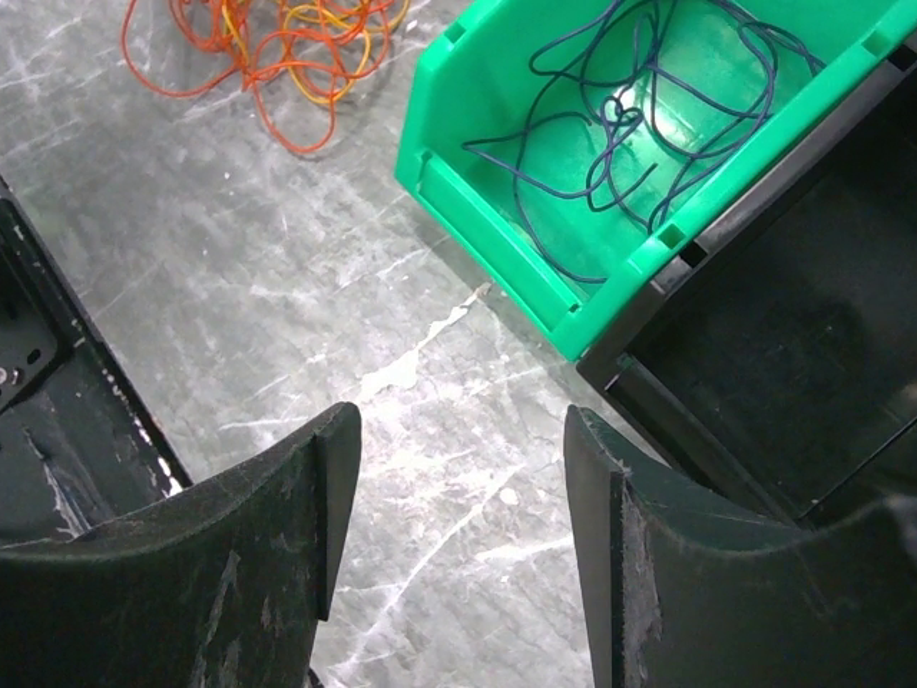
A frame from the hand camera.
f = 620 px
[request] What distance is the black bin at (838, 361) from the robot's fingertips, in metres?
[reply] 0.191
